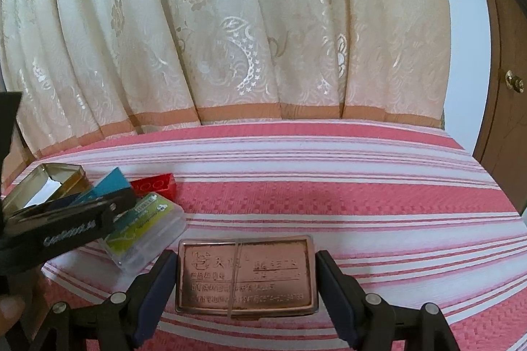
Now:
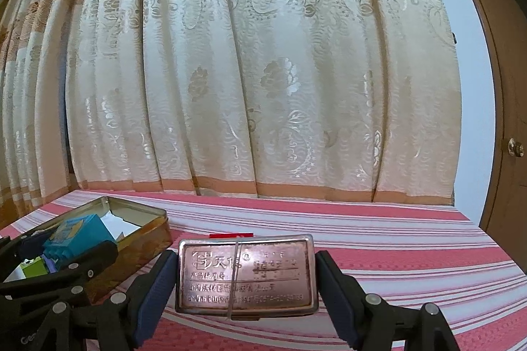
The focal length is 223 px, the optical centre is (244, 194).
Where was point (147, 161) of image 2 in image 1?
[83, 112]
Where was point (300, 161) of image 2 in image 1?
[242, 76]
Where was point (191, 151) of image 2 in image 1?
[123, 89]
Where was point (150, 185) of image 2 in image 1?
[92, 136]
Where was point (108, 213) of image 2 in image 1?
[48, 180]
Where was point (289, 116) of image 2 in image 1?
[220, 25]
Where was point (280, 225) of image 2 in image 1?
[215, 156]
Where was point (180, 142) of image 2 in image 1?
[109, 82]
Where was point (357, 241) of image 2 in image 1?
[314, 171]
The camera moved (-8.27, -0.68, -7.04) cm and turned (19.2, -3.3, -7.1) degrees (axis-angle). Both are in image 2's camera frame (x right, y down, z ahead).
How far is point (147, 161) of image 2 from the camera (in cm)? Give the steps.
In image 1: (83, 112)
Lens distortion: too large to triangulate
Depth by eye ≈ 52.5 cm
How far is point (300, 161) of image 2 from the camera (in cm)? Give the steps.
In image 1: (242, 76)
Lens distortion: too large to triangulate
Depth by eye ≈ 45.8 cm
